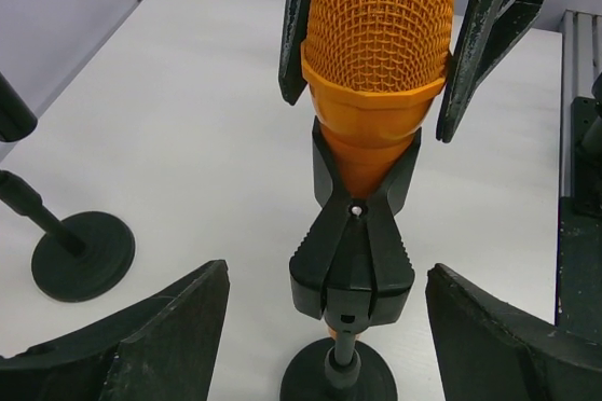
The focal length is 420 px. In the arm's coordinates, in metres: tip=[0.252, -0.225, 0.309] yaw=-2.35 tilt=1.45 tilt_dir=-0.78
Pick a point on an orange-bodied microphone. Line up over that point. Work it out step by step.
Orange-bodied microphone: at (374, 47)
Spot straight below the gripper: (324, 274)
Gap right in the picture ≈ 0.017 m
Gap up in the picture ≈ 0.035 m
Picture right, in the arm's axes = (cos(yaw), sin(yaw)) = (cos(-2.35), sin(-2.35)) = (-0.703, -0.711)
Picture up, in the arm's axes = (-sin(yaw), cos(yaw)) = (0.711, -0.703)
Move = gap right × picture right + gap up × picture up = 0.017 × (-0.703, -0.711) + 0.035 × (0.711, -0.703) = (0.013, -0.037) m
Target = tip + move = (0.252, -0.225) + (0.013, -0.037) = (0.265, -0.262) m
Distance to move = √(0.013² + (-0.037)²) = 0.039 m
Lined up before moving (within 0.02 m)? 0.039 ≥ 0.02, so no
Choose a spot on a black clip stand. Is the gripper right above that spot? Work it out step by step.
Black clip stand: at (351, 268)
Spot straight below the gripper: (324, 274)
Gap right in the picture ≈ 0.010 m
Gap up in the picture ≈ -0.007 m
Picture right, in the arm's axes = (cos(yaw), sin(yaw)) = (cos(-2.35), sin(-2.35)) = (-0.703, -0.711)
Picture up, in the arm's axes = (-sin(yaw), cos(yaw)) = (0.711, -0.703)
Move = gap right × picture right + gap up × picture up = 0.010 × (-0.703, -0.711) + (-0.007) × (0.711, -0.703) = (-0.012, -0.002) m
Target = tip + move = (0.252, -0.225) + (-0.012, -0.002) = (0.240, -0.227) m
Distance to move = √((-0.012)² + (-0.002)²) = 0.012 m
Lined up (within 0.02 m)? 0.012 < 0.02, so yes
